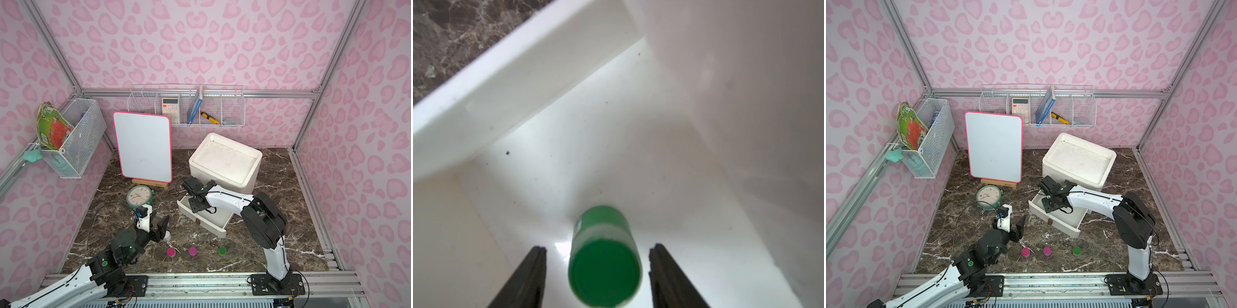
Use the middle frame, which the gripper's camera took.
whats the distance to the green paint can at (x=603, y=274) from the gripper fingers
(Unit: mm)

11 mm

